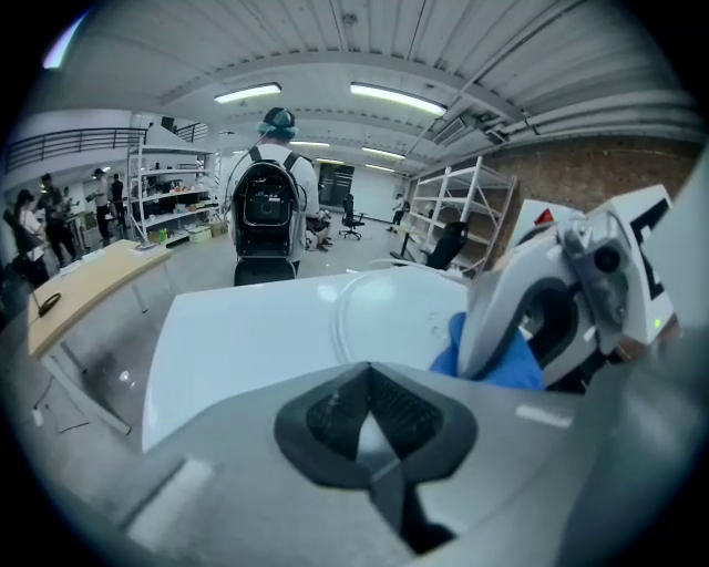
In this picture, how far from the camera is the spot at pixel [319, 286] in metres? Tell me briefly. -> Maybe 0.221 m.
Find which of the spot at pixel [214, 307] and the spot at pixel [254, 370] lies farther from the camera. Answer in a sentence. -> I'd go with the spot at pixel [214, 307].
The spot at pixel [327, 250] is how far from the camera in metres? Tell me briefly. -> 3.057 m from the camera.
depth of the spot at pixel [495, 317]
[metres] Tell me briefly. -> Roughly 0.076 m from the viewpoint.
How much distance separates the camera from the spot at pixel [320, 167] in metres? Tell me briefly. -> 4.469 m from the camera.
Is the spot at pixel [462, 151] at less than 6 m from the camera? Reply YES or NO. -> YES.
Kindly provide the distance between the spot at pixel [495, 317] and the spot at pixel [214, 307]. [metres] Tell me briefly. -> Looks like 0.239 m.
